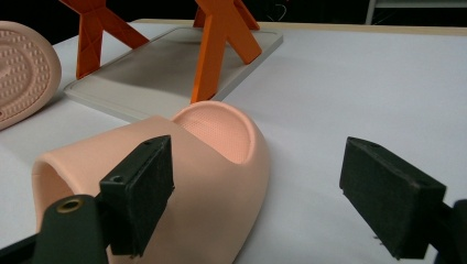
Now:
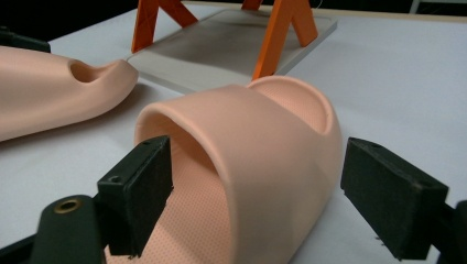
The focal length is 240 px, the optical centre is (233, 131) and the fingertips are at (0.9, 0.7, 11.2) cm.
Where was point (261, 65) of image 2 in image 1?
[198, 88]
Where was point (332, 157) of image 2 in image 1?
[252, 187]
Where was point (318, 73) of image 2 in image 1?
[264, 89]
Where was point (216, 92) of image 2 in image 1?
[122, 132]
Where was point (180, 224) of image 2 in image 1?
out of view
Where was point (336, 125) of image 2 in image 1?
[261, 151]
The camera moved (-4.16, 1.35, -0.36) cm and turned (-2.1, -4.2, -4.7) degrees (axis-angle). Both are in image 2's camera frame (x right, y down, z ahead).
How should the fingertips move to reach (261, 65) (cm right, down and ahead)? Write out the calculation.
In image 1: (198, 88)
Lens distortion: small
Corrected for the turn = (198, 88) rotated by (2.1, 4.2, 4.7) degrees = (220, 77)
Disparity in x = 220 − 261 = -41 px
Pixels from centre = 220 − 233 = -13 px
Depth = (focal length × move right − pixels from centre × move ahead) / disparity = (240 × (-4.16) − (-13) × (-0.36)) / (-41) = (-998.4 − 4.68) / (-41) = -1003.08 / (-41) = 24.5 cm
Right of the camera = (x − centre x) × depth / focal length = (261 − 233) × 24.5 / 240 = 2.9 cm
Down from the camera = (y − centre y) × depth / focal length = (65 − 131) × 24.5 / 240 = -6.7 cm
Offset = (right, down, depth) − fingertips = (2.9, -6.7, 24.5) − (0.9, 0.7, 11.2) = (2.0, -7.4, 13.3) cm
If I closed now, would that point be between the fingertips? no
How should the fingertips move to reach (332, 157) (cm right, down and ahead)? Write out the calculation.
In image 1: (252, 187)
Lens distortion: small
Corrected for the turn = (252, 187) rotated by (2.1, 4.2, 4.7) degrees = (265, 180)
Disparity in x = 265 − 332 = -67 px
Pixels from centre = 265 − 233 = 32 px
Depth = (focal length × move right − pixels from centre × move ahead) / disparity = (240 × (-4.16) − 32 × (-0.36)) / (-67) = (-998.4 − (-11.52)) / (-67) = -986.88 / (-67) = 14.7 cm
Right of the camera = (x − centre x) × depth / focal length = (332 − 233) × 14.7 / 240 = 6.1 cm
Down from the camera = (y − centre y) × depth / focal length = (157 − 131) × 14.7 / 240 = 1.6 cm
Offset = (right, down, depth) − fingertips = (6.1, 1.6, 14.7) − (0.9, 0.7, 11.2) = (5.2, 0.9, 3.5) cm
If I closed now, would that point be between the fingertips? no
